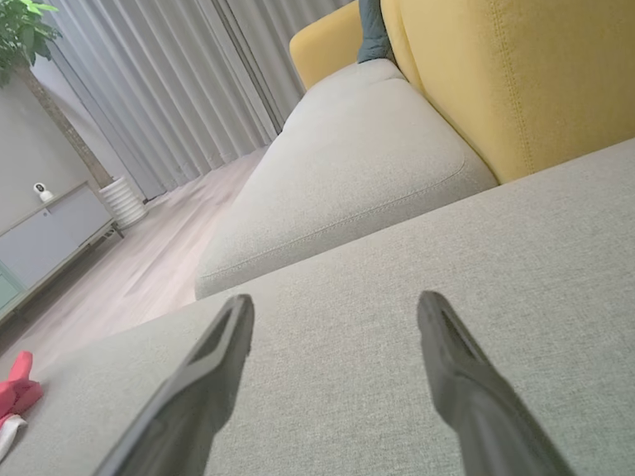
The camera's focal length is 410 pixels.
Which is more close to camera, point (x=615, y=326) or point (x=158, y=43)?
Point (x=615, y=326)
distance from camera to point (x=57, y=233)? Report lengths in metres.
2.67 metres
Which is closer: point (x=21, y=18), point (x=162, y=139)?
Point (x=21, y=18)
Please tell me the depth of point (x=193, y=176) as seen from the camera. Report lengths in metres.
4.17 metres
Tell me how far into the scene point (x=630, y=438) sits, measured from the camera. Report lengths in metres.
0.17 metres
How far off is point (x=615, y=326) from point (x=158, y=43)? Report lengths in metres.
4.14 metres
